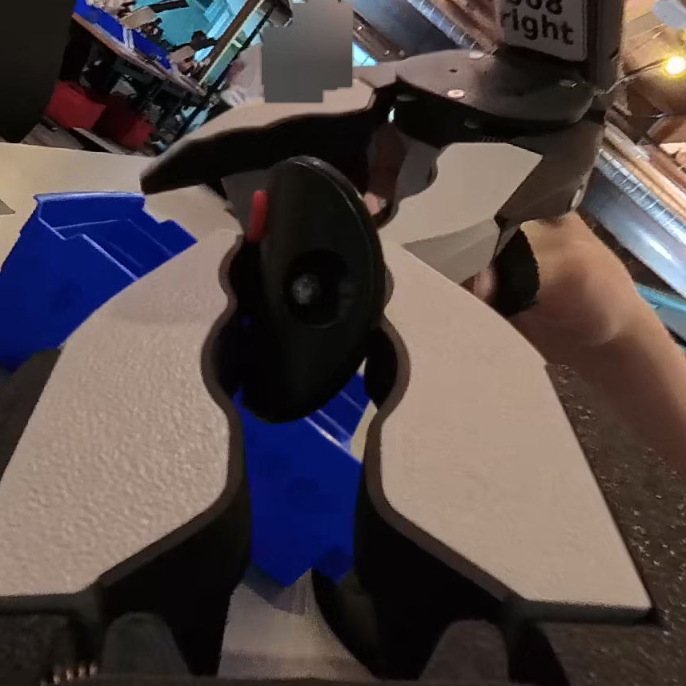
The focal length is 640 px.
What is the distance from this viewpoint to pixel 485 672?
0.06 m

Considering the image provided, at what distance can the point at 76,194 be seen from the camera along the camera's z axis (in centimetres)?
42.1

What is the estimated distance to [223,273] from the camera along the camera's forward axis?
4.39 inches

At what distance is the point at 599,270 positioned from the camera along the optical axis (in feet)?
0.89

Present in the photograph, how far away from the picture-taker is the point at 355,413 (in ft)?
1.97

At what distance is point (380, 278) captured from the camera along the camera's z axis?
4.06 inches

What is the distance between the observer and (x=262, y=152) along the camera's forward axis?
214 millimetres
